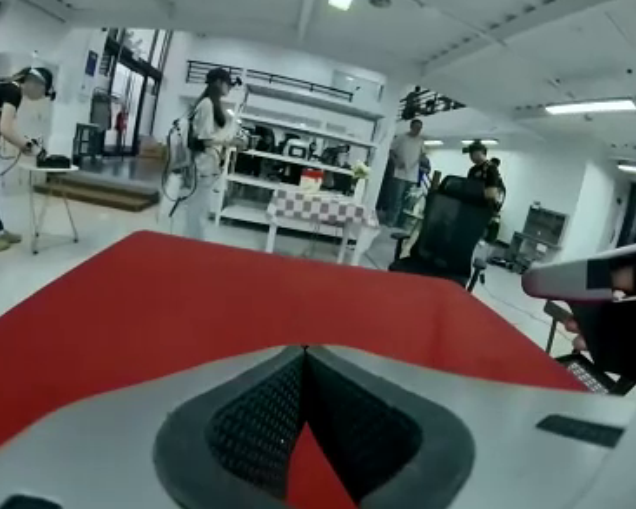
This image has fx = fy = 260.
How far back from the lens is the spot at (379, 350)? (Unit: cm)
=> 34.4 cm
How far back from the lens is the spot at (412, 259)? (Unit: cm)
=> 194.1 cm
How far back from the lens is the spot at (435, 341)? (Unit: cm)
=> 38.7 cm
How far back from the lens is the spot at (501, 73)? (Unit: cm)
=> 258.8 cm
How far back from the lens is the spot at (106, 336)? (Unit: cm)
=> 23.3 cm
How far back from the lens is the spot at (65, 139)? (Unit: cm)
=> 263.0 cm
